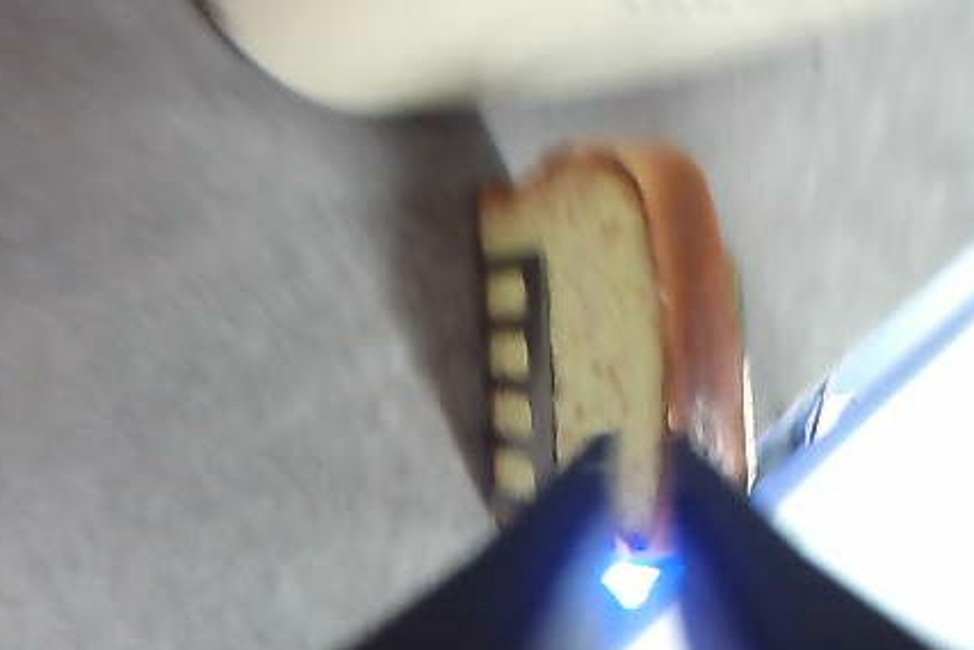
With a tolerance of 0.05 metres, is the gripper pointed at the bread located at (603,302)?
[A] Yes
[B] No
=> A
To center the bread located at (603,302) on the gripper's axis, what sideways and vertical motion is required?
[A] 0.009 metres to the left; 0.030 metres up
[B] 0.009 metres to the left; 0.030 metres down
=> B
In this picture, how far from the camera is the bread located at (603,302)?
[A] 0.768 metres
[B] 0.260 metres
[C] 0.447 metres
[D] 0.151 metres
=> B
